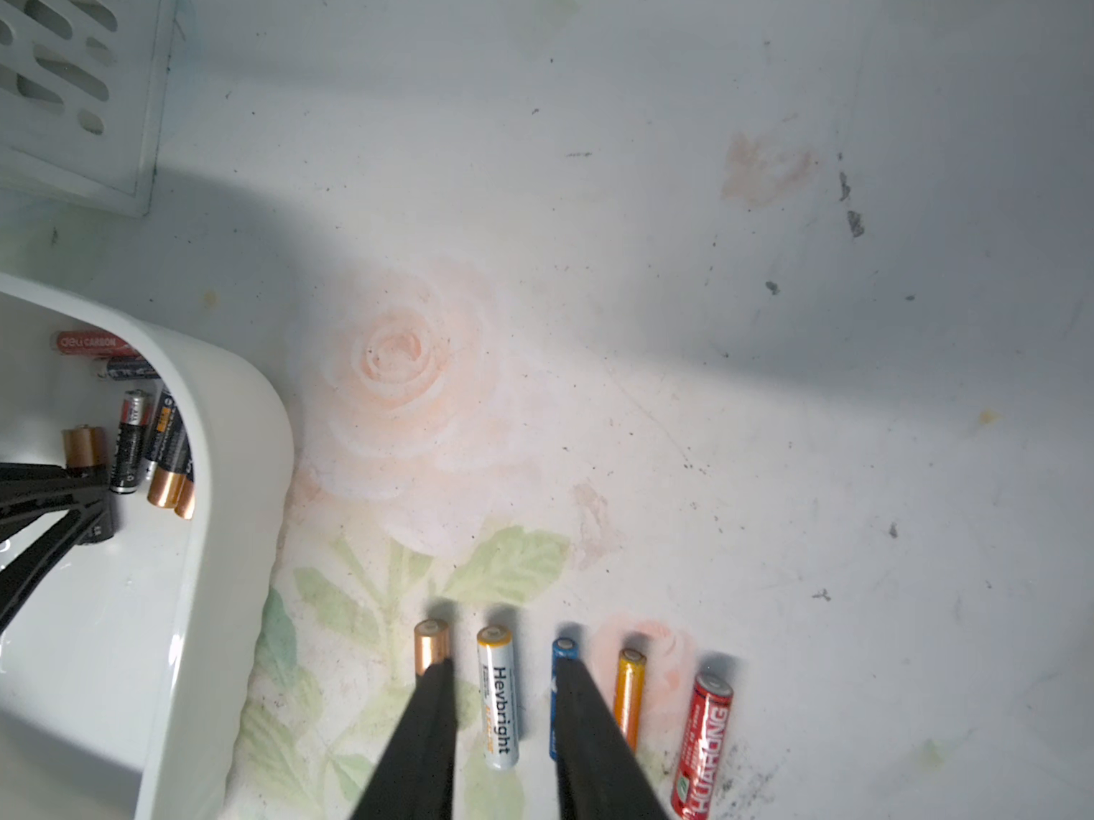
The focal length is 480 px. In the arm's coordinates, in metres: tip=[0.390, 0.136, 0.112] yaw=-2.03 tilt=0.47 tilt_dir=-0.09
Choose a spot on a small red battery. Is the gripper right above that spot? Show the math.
Small red battery: at (703, 737)
Where the gripper would land: (535, 528)
Offset right in the image ≈ 0.061 m
Offset up in the image ≈ -0.066 m
Image right, in the arm's axes = (cos(yaw), sin(yaw)) = (cos(-2.03), sin(-2.03)) = (-0.443, -0.896)
Image up, in the arm's axes = (-sin(yaw), cos(yaw)) = (0.896, -0.443)
Move = offset right × image right + offset up × image up = 0.061 × (-0.443, -0.896) + (-0.066) × (0.896, -0.443) = (-0.086, -0.025) m
Goal = tip + move = (0.390, 0.136) + (-0.086, -0.025) = (0.304, 0.111) m
Distance to move = √((-0.086)² + (-0.025)²) = 0.090 m
Lined up (within 0.02 m)? 0.090 ≥ 0.02, so no
